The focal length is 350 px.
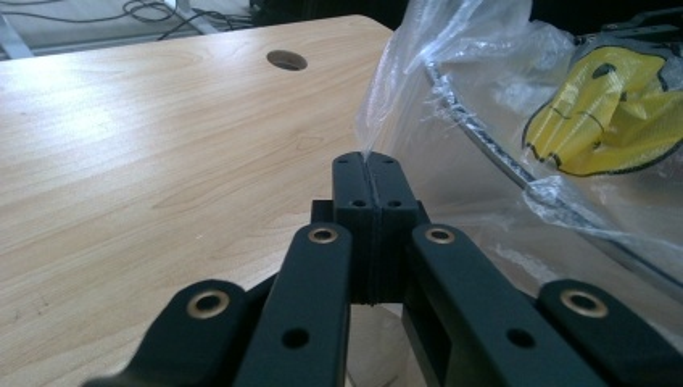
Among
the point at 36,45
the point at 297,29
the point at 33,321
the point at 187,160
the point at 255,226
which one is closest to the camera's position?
the point at 33,321

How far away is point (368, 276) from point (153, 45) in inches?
15.29

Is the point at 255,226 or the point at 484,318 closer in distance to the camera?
the point at 484,318

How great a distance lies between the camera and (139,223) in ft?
0.720

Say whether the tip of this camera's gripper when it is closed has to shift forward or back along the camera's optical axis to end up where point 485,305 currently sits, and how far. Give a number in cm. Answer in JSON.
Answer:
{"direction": "back", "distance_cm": 5.0}

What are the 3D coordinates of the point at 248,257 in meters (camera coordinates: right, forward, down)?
(-0.059, 0.222, 0.040)

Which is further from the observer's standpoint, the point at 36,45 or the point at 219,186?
the point at 36,45

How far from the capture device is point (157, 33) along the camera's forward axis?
158.3cm

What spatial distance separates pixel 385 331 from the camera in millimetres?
206

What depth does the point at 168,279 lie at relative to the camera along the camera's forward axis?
0.653 ft

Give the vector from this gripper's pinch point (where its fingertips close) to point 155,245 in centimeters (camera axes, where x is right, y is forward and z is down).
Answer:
(-11.8, 10.4, 3.6)

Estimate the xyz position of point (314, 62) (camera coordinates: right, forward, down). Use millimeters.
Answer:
(-33, 433, -163)

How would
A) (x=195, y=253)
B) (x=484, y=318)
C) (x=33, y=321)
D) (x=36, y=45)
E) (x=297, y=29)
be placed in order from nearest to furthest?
(x=484, y=318) < (x=33, y=321) < (x=195, y=253) < (x=297, y=29) < (x=36, y=45)

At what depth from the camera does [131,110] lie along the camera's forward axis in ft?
0.952

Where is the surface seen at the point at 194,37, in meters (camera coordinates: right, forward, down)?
(-0.170, 0.401, -0.180)

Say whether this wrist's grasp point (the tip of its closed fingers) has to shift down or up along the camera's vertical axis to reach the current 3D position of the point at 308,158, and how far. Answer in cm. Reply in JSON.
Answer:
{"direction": "up", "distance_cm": 2.5}

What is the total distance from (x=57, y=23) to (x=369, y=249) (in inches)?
76.34

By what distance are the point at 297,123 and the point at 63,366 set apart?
0.800 feet

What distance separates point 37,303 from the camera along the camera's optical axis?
17.5 centimetres

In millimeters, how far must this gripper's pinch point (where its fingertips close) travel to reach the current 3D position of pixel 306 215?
154

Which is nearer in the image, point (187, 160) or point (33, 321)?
point (33, 321)

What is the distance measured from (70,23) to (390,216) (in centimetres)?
194.6

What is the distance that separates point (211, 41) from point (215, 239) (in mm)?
285

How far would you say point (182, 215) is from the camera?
23.2cm

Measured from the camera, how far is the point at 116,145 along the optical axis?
25.9 centimetres

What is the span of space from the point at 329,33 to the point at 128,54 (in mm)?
272

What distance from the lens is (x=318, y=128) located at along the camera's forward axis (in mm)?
337
